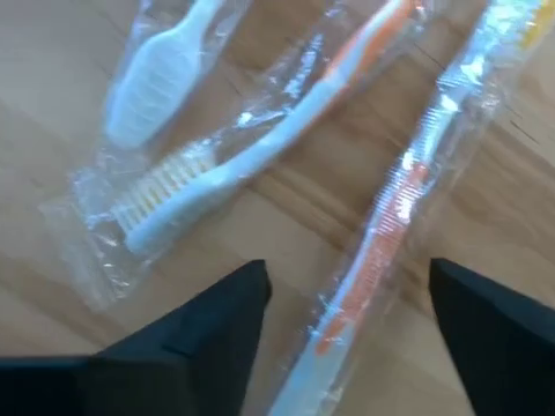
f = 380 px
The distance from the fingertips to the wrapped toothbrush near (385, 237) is 1.8 cm.
